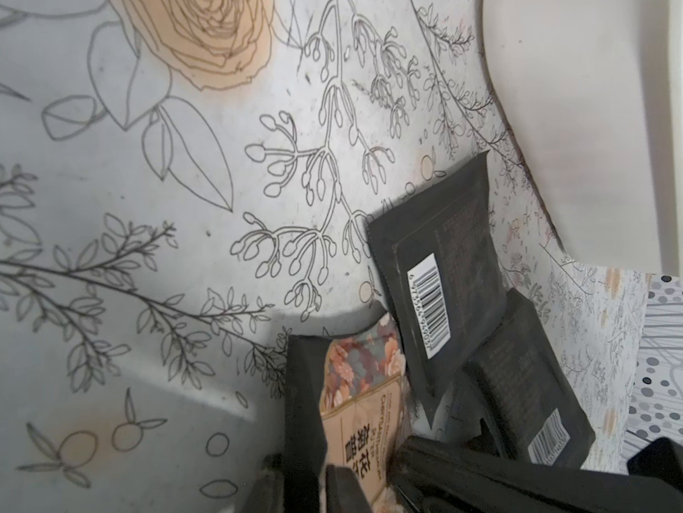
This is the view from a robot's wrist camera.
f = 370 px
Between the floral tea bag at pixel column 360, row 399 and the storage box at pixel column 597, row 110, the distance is 14.4 centimetres.
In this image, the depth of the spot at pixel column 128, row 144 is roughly 7.1 centimetres.
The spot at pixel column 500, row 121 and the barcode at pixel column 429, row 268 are 9.4 centimetres apart.
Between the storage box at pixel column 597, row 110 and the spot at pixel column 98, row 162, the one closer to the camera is the spot at pixel column 98, row 162.
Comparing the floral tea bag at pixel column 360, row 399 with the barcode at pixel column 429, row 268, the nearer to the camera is the floral tea bag.
